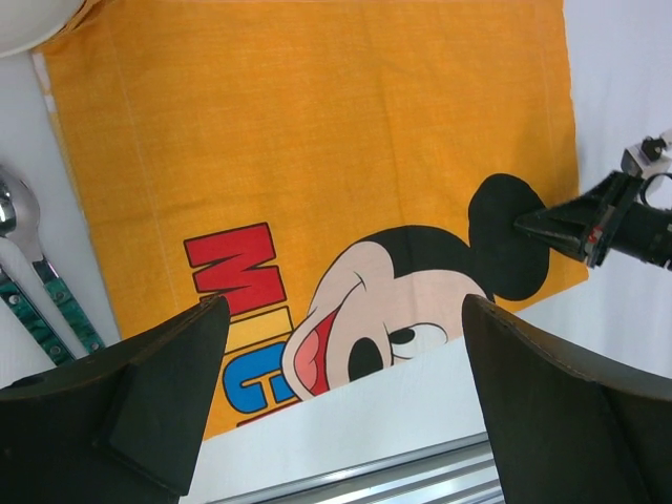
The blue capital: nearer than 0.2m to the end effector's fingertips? no
